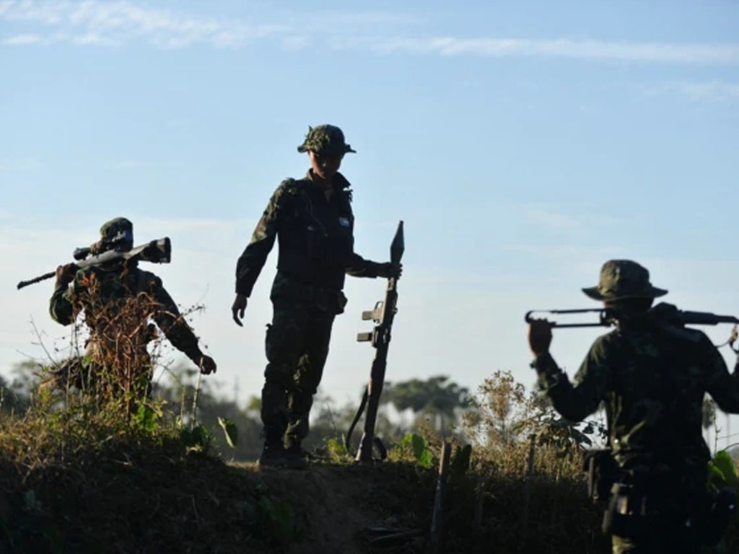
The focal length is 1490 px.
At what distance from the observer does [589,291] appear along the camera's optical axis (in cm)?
895

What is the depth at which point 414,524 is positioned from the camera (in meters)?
11.2

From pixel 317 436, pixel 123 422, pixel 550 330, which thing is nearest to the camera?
pixel 550 330

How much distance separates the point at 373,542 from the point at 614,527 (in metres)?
2.73

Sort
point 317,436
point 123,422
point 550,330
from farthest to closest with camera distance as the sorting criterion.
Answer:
point 317,436
point 123,422
point 550,330

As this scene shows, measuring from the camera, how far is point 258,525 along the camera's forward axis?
405 inches

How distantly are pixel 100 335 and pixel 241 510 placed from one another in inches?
63.3

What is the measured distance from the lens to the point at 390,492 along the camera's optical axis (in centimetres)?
1161

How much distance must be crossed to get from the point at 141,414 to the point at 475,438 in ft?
10.4

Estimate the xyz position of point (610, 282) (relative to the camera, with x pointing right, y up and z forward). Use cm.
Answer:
(143, -3, 883)

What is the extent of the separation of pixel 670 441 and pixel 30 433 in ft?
13.7

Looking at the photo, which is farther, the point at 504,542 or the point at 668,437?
the point at 504,542

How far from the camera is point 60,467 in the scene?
9.61m

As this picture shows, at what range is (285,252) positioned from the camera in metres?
11.5

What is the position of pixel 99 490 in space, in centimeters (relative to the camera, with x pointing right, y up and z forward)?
(-176, -139, 969)

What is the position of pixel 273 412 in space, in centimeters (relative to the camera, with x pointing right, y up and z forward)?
(-73, -104, 1143)

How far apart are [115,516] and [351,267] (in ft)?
10.5

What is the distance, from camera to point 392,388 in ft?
222

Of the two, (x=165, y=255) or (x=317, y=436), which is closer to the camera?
(x=165, y=255)

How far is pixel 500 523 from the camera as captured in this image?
1120 cm

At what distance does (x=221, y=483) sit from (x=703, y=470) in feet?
11.5

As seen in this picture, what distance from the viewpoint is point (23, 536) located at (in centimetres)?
910

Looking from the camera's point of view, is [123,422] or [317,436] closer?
[123,422]
